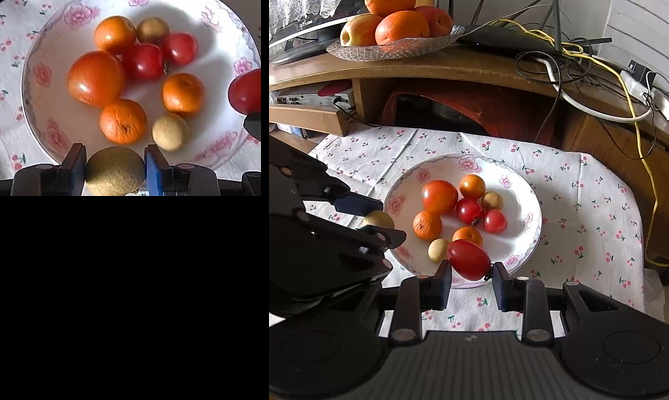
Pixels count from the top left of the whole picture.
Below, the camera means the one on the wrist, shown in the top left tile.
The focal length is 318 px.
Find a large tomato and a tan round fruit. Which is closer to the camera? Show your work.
Large tomato: at (95, 77), depth ≈ 22.3 cm
Tan round fruit: at (115, 174), depth ≈ 14.3 cm
Depths: 14.3 < 22.3
Closer to the camera: tan round fruit
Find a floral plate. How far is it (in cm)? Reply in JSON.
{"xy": [50, 64], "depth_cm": 26.1}
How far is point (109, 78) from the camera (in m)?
0.225
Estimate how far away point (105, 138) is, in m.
0.232
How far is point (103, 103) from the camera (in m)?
0.227
